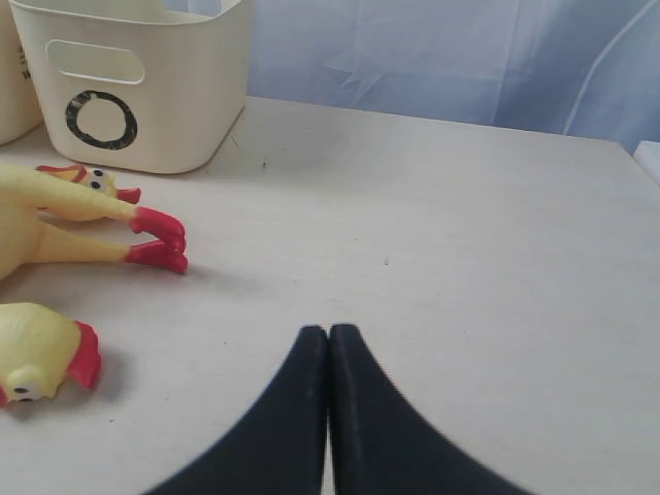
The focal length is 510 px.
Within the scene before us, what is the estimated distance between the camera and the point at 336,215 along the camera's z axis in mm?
469

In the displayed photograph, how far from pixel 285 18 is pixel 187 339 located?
0.554 m

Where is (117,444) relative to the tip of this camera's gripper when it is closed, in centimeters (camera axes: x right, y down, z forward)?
(-11.1, 8.4, 15.2)

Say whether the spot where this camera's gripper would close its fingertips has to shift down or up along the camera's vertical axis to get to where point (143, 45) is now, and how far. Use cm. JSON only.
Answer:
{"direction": "up", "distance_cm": 17.4}

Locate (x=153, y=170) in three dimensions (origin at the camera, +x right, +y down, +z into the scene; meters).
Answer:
(-0.166, -0.052, 0.482)

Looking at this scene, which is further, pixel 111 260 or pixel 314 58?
pixel 314 58

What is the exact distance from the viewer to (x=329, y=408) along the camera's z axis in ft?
0.323

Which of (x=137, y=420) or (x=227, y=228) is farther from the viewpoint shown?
(x=227, y=228)

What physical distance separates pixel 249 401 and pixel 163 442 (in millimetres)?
51

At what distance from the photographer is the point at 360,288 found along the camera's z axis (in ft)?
1.279

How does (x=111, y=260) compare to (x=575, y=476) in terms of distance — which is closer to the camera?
(x=575, y=476)

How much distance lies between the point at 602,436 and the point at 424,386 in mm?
107

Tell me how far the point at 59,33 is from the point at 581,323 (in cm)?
45.9

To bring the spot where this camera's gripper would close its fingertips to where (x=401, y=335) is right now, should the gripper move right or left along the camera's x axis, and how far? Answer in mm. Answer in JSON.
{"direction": "right", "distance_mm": 52}

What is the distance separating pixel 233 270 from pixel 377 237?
0.132m

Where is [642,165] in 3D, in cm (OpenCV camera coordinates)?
(38.4, -7.4, 62.6)

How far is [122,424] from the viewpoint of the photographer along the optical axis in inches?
11.10

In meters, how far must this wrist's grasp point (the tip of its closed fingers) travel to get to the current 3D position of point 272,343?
0.225

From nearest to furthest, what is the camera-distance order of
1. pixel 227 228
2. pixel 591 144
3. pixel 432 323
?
pixel 432 323
pixel 227 228
pixel 591 144

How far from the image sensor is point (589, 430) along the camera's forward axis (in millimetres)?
309

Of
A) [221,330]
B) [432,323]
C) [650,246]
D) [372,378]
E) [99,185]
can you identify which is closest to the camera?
[372,378]

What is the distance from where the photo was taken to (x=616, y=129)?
0.785 meters

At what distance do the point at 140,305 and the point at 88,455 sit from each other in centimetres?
10.8

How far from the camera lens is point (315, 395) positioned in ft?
0.282

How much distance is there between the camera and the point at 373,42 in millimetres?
742

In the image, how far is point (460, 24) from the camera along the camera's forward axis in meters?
0.712

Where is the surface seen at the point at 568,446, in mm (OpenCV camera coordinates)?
(140, 128, 299)
